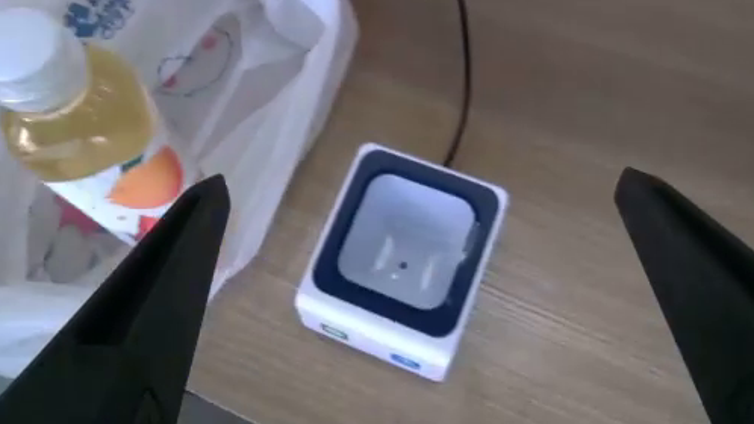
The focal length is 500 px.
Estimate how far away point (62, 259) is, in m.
0.34
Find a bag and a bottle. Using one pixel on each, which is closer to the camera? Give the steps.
Bag: pixel (223, 15), depth ~ 39.9 cm
Bottle: pixel (85, 132), depth ~ 21.1 cm
Comparison: 21.1 < 39.9
Closer: bottle
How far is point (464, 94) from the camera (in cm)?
37.7
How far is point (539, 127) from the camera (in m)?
0.37
